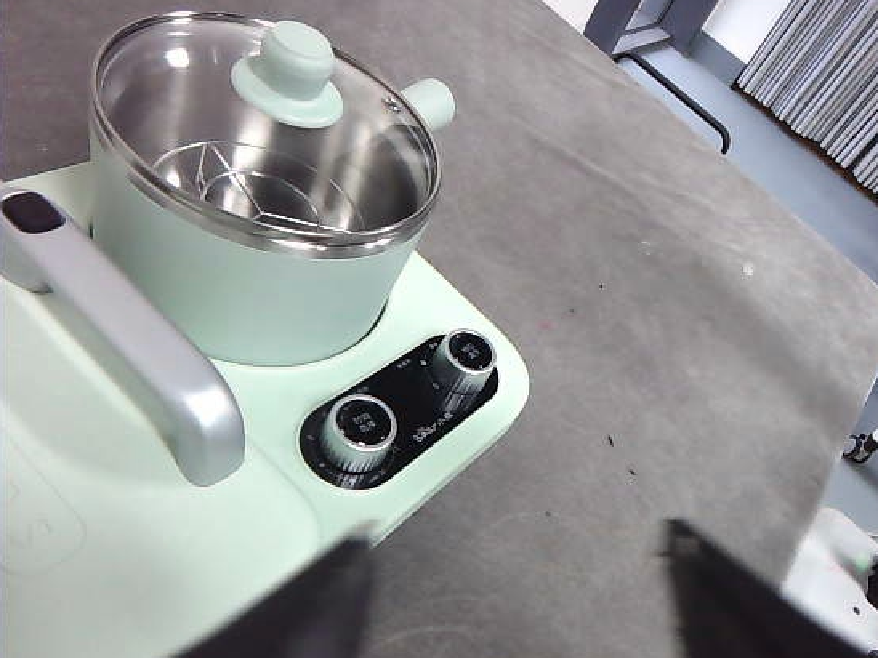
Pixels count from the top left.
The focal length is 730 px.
**Is the chrome handle @ (48, 256) in the direction the gripper goes when it moves right in the camera image?
(a) no
(b) yes**
a

**Moving the chrome handle @ (48, 256) away from the photo's centre by pulling: which side is the puller on, right or left?
(a) left
(b) right**
a

**Which sideways error, right or left from the camera's view, does the gripper have when the lid @ (250, 128) is the reference?
(a) left
(b) right**
b

